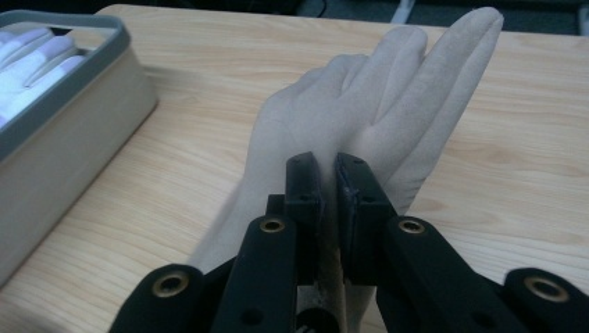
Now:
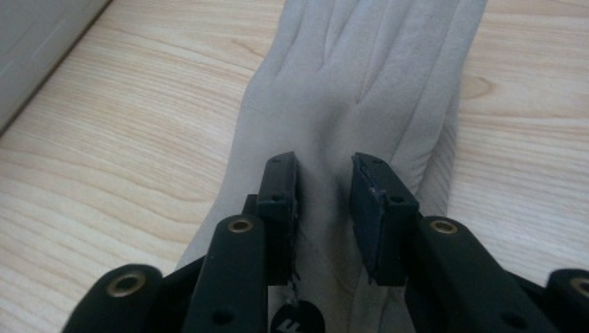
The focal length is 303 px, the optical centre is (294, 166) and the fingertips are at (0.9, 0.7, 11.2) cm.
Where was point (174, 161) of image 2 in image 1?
[184, 230]
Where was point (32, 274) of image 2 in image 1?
[91, 300]
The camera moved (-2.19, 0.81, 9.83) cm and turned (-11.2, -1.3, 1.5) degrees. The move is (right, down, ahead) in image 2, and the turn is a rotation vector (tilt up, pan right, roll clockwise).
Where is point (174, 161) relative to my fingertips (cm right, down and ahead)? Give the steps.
In image 1: (184, 230)
Lens distortion: small
Corrected for the turn = (184, 230) rotated by (11.2, 1.3, -1.5) degrees = (195, 172)
Parallax in x = 195 − 174 = 21 px
Pixels from centre = 195 − 294 = -99 px
Depth = (focal length × move right − pixels from centre × move ahead) ÷ parallax = (303 × (-2.19) − (-99) × 9.83) ÷ 21 = (-663.57 − (-973.17)) ÷ 21 = 309.6 ÷ 21 = 14.7 cm
Right of the camera = (x − centre x) × depth ÷ focal length = (174 − 294) × 14.7 ÷ 303 = -5.8 cm
Down from the camera = (y − centre y) × depth ÷ focal length = (161 − 166) × 14.7 ÷ 303 = -0.2 cm
From the fingertips = (right, down, depth) − fingertips = (-5.8, -0.2, 14.7) − (0.9, 0.7, 11.2) = (-6.7, -0.9, 3.5) cm
Would closing now pinch that exact spot? no
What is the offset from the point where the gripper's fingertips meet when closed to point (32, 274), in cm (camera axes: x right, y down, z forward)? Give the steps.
In image 1: (91, 300)
Lens distortion: small
Corrected for the turn = (91, 300) rotated by (11.2, 1.3, -1.5) degrees = (116, 237)
Parallax in x = 116 − 32 = 84 px
Pixels from centre = 116 − 294 = -178 px
Depth = (focal length × move right − pixels from centre × move ahead) ÷ parallax = (303 × (-2.19) − (-178) × 9.83) ÷ 84 = (-663.57 − (-1749.74)) ÷ 84 = 1086.17 ÷ 84 = 12.9 cm
Right of the camera = (x − centre x) × depth ÷ focal length = (32 − 294) × 12.9 ÷ 303 = -11.2 cm
Down from the camera = (y − centre y) × depth ÷ focal length = (274 − 166) × 12.9 ÷ 303 = 4.6 cm
From the fingertips = (right, down, depth) − fingertips = (-11.2, 4.6, 12.9) − (0.9, 0.7, 11.2) = (-12.1, 3.9, 1.7) cm
Would closing now pinch that exact spot? no
